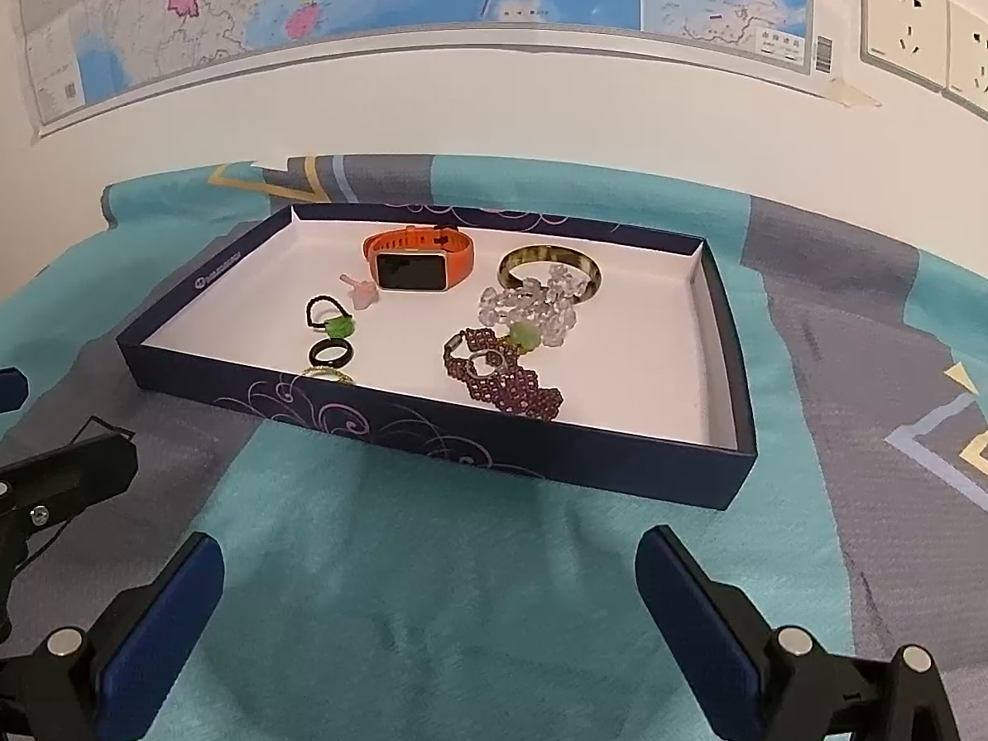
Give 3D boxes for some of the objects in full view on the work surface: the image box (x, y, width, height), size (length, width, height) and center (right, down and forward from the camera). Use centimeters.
- dark blue box lid: [118, 204, 639, 304]; [29.6, 6.0, 2.7]; [-4.8, 0.4, 21.2] cm

